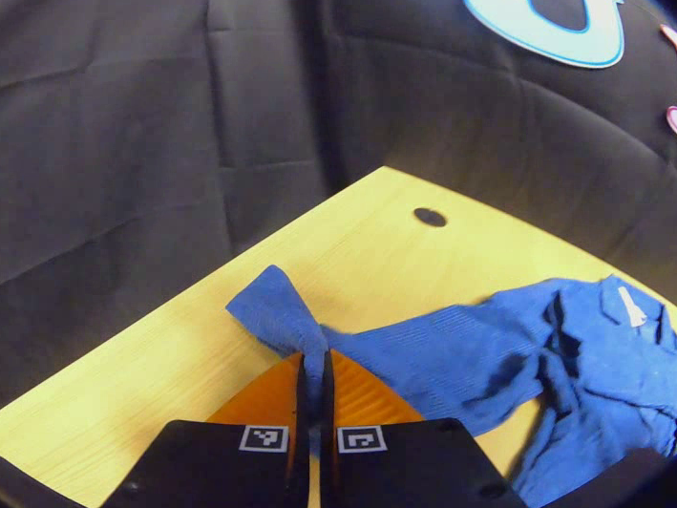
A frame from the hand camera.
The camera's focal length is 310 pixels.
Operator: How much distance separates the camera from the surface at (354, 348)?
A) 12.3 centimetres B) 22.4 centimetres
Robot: B
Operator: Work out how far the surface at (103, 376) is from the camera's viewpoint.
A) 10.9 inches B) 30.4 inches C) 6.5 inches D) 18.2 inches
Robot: C
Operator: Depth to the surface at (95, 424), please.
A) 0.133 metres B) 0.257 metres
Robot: A
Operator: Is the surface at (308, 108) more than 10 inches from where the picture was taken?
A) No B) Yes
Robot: B
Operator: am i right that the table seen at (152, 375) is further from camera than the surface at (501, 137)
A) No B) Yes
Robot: A
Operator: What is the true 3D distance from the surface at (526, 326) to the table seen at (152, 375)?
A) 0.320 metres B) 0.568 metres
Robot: A
